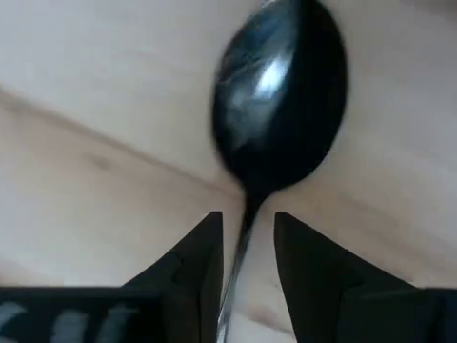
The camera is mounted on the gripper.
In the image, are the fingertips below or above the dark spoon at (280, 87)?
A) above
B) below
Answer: B
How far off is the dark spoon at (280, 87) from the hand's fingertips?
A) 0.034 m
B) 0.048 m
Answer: B
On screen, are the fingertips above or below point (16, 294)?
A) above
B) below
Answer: A
